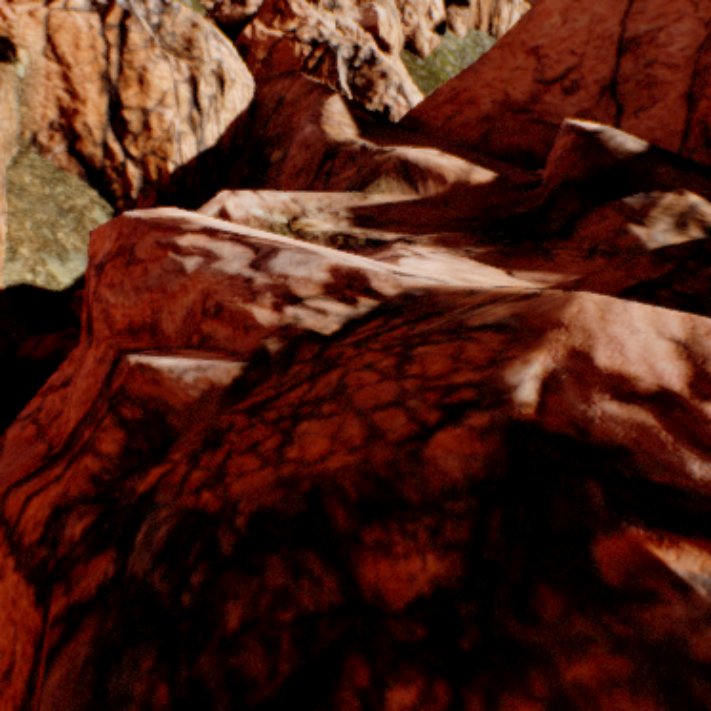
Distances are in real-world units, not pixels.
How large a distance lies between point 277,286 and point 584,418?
4616 millimetres

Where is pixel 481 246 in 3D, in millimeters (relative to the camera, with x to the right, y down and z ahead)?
(2840, -2543, 14017)

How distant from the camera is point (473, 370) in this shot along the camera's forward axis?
4.95 metres

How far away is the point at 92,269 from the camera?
1036 cm

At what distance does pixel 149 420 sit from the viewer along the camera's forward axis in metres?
6.70

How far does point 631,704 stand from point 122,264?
8.42 meters

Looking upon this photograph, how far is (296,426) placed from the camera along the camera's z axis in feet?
18.1

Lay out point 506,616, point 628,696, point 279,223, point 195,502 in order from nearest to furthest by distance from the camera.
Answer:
point 628,696 < point 506,616 < point 195,502 < point 279,223

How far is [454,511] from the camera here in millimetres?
4341

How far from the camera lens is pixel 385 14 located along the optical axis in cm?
4488

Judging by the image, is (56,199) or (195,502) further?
(56,199)

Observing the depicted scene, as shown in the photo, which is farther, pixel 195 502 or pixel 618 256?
pixel 618 256

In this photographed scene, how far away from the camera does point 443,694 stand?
13.8ft

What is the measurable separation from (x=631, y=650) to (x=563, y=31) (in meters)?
29.2

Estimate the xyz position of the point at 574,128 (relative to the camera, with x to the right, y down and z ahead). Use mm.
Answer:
(5872, -6186, 16442)

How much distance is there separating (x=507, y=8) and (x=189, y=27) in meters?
44.7

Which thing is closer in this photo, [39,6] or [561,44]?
[39,6]

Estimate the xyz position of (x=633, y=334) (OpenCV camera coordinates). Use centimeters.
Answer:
(223, -19, 507)

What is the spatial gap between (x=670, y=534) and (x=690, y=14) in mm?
27248

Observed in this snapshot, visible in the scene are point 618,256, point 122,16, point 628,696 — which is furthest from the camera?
point 122,16

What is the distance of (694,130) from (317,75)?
17776mm

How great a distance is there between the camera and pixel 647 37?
80.6 feet

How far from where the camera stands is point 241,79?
26799 mm
